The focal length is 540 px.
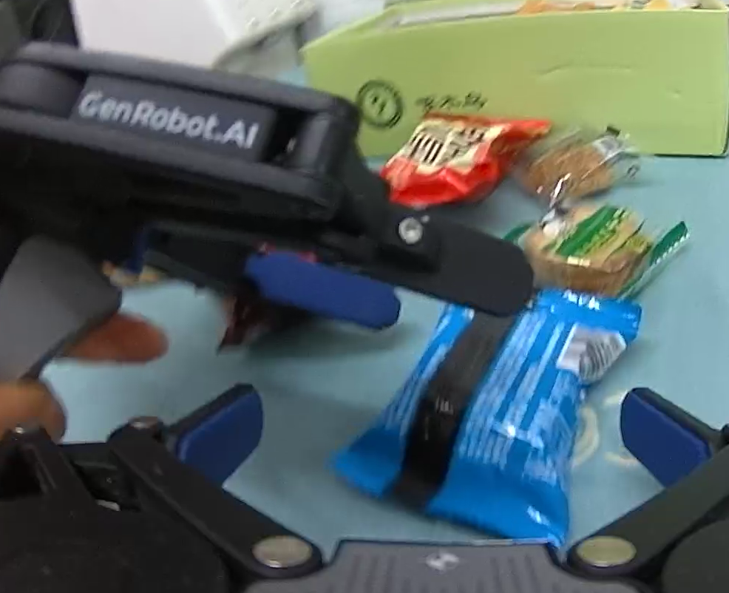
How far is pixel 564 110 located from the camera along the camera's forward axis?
31.6cm

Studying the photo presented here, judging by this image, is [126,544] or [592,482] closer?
[126,544]

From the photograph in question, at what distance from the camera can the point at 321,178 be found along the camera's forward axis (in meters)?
0.098

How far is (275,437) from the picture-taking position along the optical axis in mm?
209

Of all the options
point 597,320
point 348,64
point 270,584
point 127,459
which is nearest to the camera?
point 270,584

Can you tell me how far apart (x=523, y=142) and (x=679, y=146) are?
0.101 metres

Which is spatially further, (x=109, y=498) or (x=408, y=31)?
(x=408, y=31)

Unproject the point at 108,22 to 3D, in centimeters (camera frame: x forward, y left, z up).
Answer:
(85.2, 49.6, 48.7)

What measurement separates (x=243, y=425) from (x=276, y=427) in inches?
3.89

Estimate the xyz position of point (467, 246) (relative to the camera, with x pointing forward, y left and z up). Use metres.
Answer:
(0.134, -0.025, 0.012)

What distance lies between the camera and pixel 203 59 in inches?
31.69

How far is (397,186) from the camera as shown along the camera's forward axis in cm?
29.8

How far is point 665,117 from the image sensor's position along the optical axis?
0.287m

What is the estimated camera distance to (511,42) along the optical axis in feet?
0.996

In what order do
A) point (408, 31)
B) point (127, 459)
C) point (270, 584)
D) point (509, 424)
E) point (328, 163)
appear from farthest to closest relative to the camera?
point (408, 31)
point (509, 424)
point (328, 163)
point (127, 459)
point (270, 584)

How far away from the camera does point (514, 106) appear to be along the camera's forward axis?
0.331 metres

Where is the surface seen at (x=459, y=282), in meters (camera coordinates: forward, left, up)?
(0.134, -0.023, 0.003)

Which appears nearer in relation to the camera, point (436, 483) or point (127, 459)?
point (127, 459)

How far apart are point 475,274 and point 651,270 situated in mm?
125

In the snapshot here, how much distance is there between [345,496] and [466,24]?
0.278 m

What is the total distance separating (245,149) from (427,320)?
6.13 inches

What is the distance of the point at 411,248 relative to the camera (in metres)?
0.124

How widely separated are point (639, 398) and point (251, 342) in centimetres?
18.7
